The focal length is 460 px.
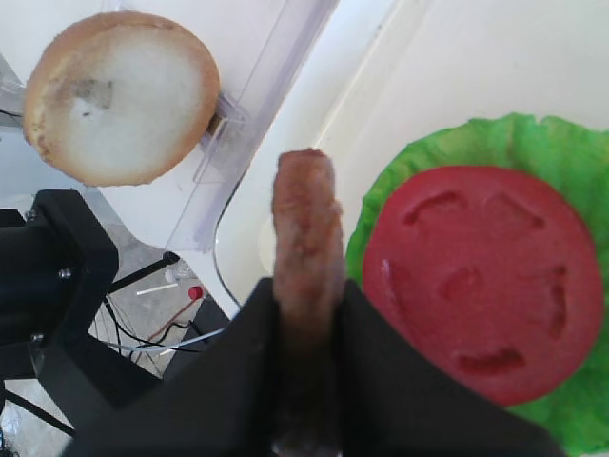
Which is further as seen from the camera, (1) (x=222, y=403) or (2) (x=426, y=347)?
(2) (x=426, y=347)

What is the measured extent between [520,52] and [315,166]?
11.7 cm

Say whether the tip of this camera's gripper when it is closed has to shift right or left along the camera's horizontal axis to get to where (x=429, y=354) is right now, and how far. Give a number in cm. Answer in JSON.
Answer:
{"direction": "right", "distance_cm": 4.6}

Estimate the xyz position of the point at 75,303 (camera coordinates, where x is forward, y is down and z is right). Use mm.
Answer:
(381, 73, -189)

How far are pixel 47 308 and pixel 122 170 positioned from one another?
198 millimetres

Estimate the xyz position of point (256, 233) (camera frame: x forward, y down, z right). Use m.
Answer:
(0.266, 0.011, -0.029)

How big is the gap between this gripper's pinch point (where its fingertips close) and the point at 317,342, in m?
0.020

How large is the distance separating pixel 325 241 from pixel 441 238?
3.21 inches

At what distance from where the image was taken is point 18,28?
448 mm

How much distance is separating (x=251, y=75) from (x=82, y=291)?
234 millimetres

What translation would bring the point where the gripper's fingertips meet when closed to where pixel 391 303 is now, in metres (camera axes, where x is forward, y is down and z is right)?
(0.062, 0.002, 0.033)

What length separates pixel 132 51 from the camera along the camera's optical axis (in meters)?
0.218

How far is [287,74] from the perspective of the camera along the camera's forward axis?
24.0cm

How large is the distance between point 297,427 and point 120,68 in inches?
7.28

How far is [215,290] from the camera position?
0.292 metres

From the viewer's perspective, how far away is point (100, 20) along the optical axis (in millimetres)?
206

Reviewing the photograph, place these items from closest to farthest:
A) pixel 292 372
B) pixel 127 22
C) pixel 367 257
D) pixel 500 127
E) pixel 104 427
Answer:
pixel 104 427 → pixel 292 372 → pixel 500 127 → pixel 367 257 → pixel 127 22

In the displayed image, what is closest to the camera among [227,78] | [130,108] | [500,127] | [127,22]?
[500,127]

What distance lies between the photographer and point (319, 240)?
0.101m

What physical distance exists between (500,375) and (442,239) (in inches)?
1.95

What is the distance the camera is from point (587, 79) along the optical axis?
166mm

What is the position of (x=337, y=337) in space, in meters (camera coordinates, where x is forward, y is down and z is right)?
(0.103, 0.027, 0.007)

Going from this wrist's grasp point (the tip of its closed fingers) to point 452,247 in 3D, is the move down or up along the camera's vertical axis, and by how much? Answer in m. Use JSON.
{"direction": "up", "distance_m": 0.021}

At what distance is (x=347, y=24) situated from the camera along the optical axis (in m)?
0.209

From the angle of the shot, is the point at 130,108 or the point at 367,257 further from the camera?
the point at 130,108

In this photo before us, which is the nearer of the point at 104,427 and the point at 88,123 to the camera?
the point at 104,427

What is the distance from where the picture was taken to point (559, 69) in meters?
0.172
